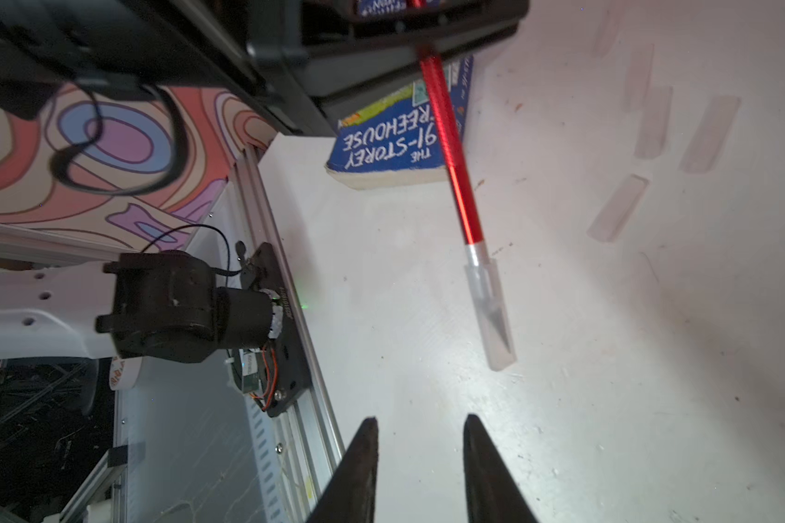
the knife at (x=450, y=156) alignment move from the gripper axis (centimeters; count left and down as positive): [-0.9, -6.7]
fingertips to the knife at (x=450, y=156) along approach axis (centimeters): 5.5
